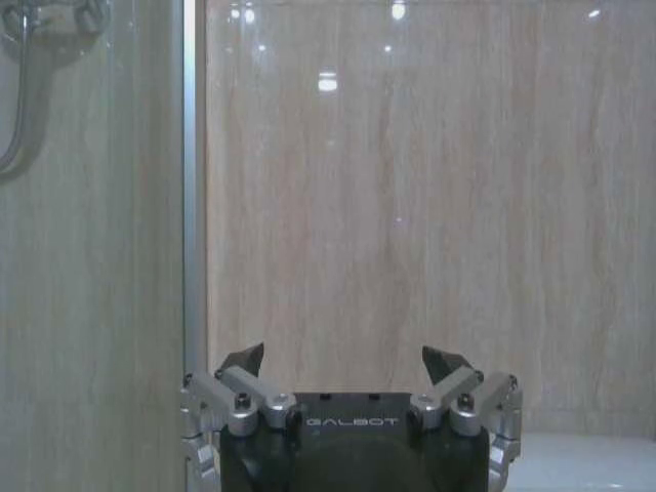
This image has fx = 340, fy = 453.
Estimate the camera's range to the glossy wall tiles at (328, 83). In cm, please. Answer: Approx. 64.1 cm.
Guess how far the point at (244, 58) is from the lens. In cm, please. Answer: Approx. 64.4 cm.
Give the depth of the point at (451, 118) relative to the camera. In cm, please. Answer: Approx. 63.8 cm.
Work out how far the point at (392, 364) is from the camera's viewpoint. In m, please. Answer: Approx. 0.620 m.
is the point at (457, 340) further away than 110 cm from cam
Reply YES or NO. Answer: NO.
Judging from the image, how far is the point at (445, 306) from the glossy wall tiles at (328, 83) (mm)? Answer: Approx. 391 mm.
